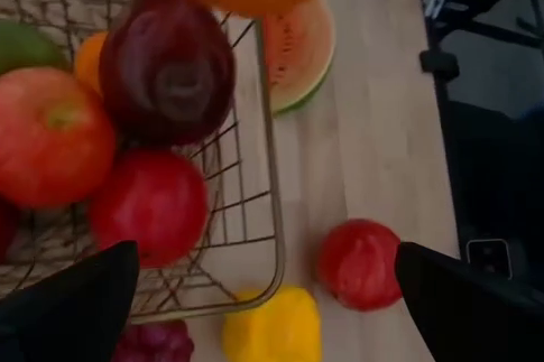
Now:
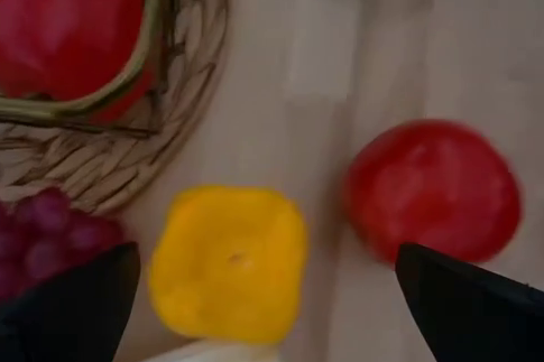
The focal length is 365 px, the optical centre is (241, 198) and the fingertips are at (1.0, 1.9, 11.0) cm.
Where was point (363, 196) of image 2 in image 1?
[337, 275]
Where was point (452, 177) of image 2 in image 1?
[379, 258]
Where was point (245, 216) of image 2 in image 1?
[287, 308]
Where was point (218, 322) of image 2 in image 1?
out of view
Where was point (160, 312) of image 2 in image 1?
out of view
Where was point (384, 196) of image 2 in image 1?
[347, 274]
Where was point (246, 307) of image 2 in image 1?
[297, 361]
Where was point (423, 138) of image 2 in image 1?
[359, 233]
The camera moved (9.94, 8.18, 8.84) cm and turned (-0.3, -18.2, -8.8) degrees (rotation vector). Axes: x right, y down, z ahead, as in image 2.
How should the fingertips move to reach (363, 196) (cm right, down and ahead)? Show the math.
Match in image 1: (337, 275)
Lens distortion: small
With the camera's turn undone = (337, 275) rotated by (0.3, 18.2, 8.8) degrees = (461, 310)
Shift in y = 310 − 196 = 114 px
Pixels from centre = 310 − 198 = 112 px
Depth = (focal length × move down − pixels from centre × move ahead) ÷ shift = (365 × 8.18 − 112 × 8.84) ÷ 114 = (2985.7 − 990.08) ÷ 114 = 1995.62 ÷ 114 = 17.5 cm
Right of the camera = (x − centre x) × depth ÷ focal length = (363 − 241) × 17.5 ÷ 365 = 5.8 cm
Down from the camera = (y − centre y) × depth ÷ focal length = (196 − 198) × 17.5 ÷ 365 = -0.1 cm
From the fingertips = (right, down, depth) − fingertips = (5.8, -0.1, 17.5) − (1.0, 1.9, 11.0) = (4.8, -2.0, 6.5) cm
Between the fingers? no
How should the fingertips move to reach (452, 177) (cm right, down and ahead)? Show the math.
Match in image 1: (379, 258)
Lens distortion: small
With the camera's turn undone = (379, 258) rotated by (0.3, 18.2, 8.8) degrees = (521, 302)
Shift in y = 302 − 177 = 125 px
Pixels from centre = 302 − 198 = 104 px
Depth = (focal length × move down − pixels from centre × move ahead) ÷ shift = (365 × 8.18 − 104 × 8.84) ÷ 125 = (2985.7 − 919.36) ÷ 125 = 2066.34 ÷ 125 = 16.5 cm
Right of the camera = (x − centre x) × depth ÷ focal length = (452 − 241) × 16.5 ÷ 365 = 9.5 cm
Down from the camera = (y − centre y) × depth ÷ focal length = (177 − 198) × 16.5 ÷ 365 = -0.9 cm
From the fingertips = (right, down, depth) − fingertips = (9.5, -0.9, 16.5) − (1.0, 1.9, 11.0) = (8.5, -2.8, 5.5) cm
Between the fingers? no
